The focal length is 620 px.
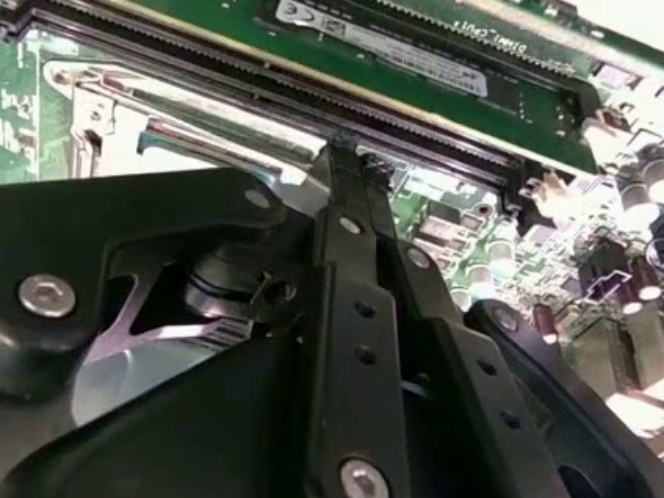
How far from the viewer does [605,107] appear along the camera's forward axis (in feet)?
0.503

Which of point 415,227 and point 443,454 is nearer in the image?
point 443,454

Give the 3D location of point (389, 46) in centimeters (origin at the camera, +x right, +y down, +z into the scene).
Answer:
(1.2, -4.3, 13.1)

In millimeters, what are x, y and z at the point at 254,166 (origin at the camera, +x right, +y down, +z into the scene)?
(-22, -23, 176)

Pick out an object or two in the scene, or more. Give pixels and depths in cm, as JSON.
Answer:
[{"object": "green memory module", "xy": [317, 13], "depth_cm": 13.0}, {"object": "metal socket bracket", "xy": [115, 107], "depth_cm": 16.6}]

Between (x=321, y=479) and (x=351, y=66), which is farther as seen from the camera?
(x=351, y=66)

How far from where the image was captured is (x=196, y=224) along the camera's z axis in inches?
3.78

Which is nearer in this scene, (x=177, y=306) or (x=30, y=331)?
(x=30, y=331)

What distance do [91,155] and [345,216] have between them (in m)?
0.094

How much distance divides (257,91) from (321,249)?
0.064 m

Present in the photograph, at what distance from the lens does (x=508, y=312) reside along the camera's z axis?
12.6 centimetres

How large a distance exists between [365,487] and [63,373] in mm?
36

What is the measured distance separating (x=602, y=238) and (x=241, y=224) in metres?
0.125

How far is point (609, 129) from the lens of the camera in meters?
0.139

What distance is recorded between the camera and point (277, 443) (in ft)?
0.238

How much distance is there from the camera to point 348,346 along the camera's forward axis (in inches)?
3.21

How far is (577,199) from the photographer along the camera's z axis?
0.156 meters

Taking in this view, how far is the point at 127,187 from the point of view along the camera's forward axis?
95 millimetres
